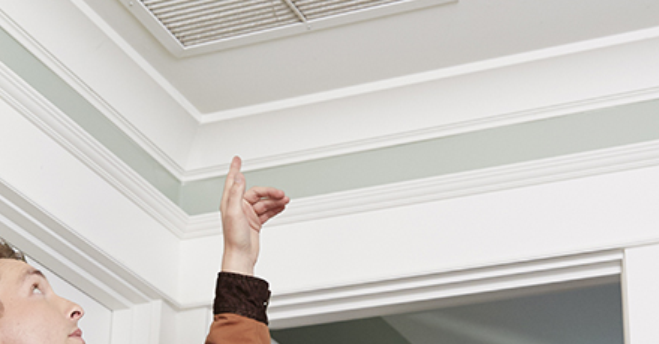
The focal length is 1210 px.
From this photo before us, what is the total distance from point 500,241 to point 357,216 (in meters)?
0.35

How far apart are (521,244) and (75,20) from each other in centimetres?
105

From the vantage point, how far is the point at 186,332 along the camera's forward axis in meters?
2.83

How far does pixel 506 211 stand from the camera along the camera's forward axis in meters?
2.63

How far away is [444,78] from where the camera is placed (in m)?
2.74

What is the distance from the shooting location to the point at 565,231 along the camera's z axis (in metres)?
2.56

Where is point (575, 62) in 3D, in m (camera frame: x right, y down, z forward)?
(0.53, -0.24, 2.67)

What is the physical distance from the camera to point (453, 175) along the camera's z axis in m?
2.69

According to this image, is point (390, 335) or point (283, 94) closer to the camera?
point (283, 94)

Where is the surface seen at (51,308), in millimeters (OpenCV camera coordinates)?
(-440, 217, 1883)

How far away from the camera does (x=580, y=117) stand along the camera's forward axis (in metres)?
2.66

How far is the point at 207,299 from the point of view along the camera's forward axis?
111 inches

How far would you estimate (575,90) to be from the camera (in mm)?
2668

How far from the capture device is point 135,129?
2.74 metres

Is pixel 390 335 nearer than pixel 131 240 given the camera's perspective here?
No

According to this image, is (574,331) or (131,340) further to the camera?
(574,331)

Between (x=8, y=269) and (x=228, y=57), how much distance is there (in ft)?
3.05

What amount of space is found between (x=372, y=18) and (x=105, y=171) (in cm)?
66

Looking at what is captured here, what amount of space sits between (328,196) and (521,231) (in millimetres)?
457

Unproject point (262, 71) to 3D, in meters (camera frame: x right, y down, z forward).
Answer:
(-0.15, -0.23, 2.74)

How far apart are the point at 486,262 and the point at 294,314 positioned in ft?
1.56
